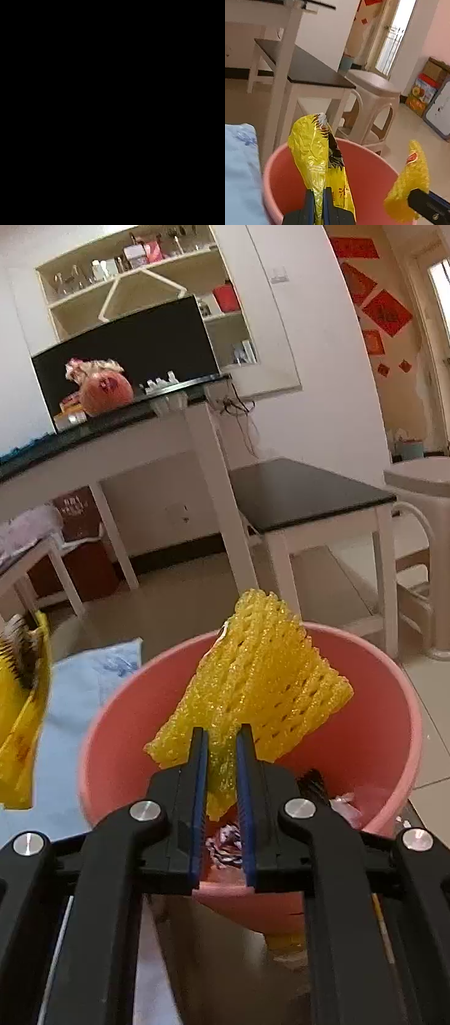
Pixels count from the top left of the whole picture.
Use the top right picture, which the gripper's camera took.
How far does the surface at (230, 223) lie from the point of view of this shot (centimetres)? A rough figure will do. 18
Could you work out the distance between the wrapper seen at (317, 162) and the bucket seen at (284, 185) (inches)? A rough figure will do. 8
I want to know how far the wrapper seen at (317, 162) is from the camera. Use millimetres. 126
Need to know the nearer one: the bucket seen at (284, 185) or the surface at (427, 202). surface at (427, 202)
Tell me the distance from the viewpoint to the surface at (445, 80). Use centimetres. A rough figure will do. 223
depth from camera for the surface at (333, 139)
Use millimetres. 149
